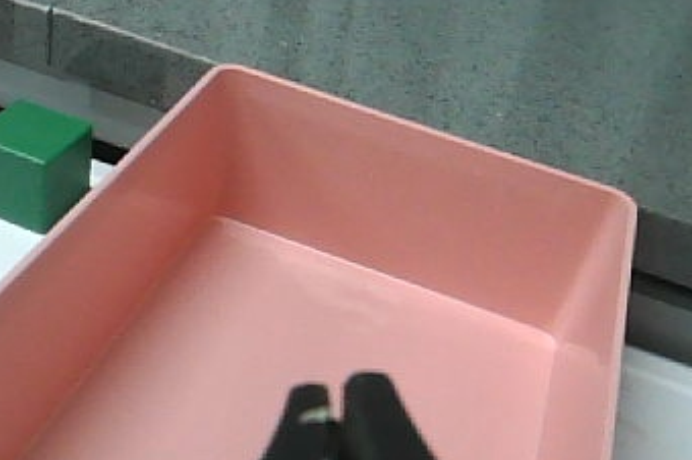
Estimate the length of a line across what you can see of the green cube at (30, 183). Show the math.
Real size ~ 7.4 cm
Edge pixels: (30, 102), (30, 228)
Size in the image = 228 - 102 = 126 px
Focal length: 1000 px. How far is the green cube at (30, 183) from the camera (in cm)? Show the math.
Distance = focal length * real size / size in the image = 1000 * 7.4 / 126 = 58.7 cm
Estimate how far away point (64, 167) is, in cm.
56.4
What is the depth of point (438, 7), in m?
0.71
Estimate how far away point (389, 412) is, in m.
0.10
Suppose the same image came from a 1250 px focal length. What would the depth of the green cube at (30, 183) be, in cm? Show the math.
Distance = focal length * real size / size in the image = 1250 * 7.4 / 126 = 73.4 cm
